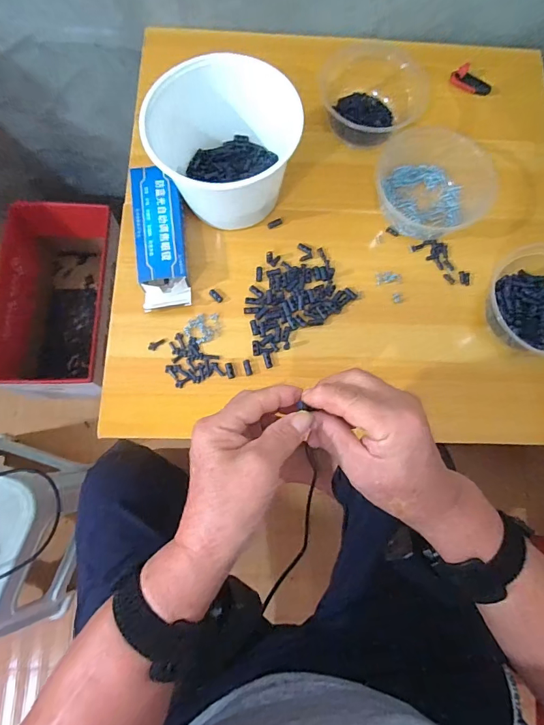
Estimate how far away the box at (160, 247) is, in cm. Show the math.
Edges: (151, 166), (165, 308)
Real size ~ 17.2 cm
Size in pixels = sqrt((165 - 151)**2 + (308 - 166)**2) = 143 px
Focal length ~ 410 px
Depth = focal length * real size / size in pixels = 410 * 17.2 / 143 = 49.3 cm
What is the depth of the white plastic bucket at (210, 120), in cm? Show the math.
Edges: (222, 52), (222, 230)
Real size ~ 20.6 cm
Size in pixels = 230 - 52 = 178 px
Depth = focal length * real size / size in pixels = 410 * 20.6 / 178 = 47.4 cm
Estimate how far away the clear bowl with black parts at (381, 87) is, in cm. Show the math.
Edges: (321, 94), (429, 94)
Real size ~ 14.1 cm
Size in pixels = 429 - 321 = 108 px
Depth = focal length * real size / size in pixels = 410 * 14.1 / 108 = 53.5 cm
